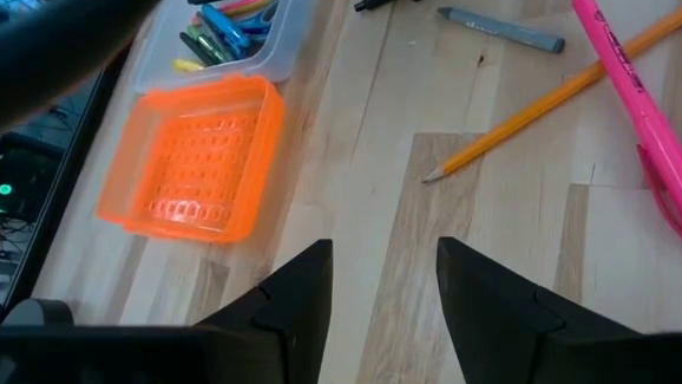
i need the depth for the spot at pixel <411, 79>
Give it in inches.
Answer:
10.1
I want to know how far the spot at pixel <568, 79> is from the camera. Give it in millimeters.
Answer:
198
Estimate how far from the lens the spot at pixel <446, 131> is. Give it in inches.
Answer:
9.0
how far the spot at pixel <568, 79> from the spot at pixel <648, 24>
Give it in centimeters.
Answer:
4.3
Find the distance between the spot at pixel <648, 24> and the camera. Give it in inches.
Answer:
7.2
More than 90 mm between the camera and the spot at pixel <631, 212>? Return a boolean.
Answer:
True
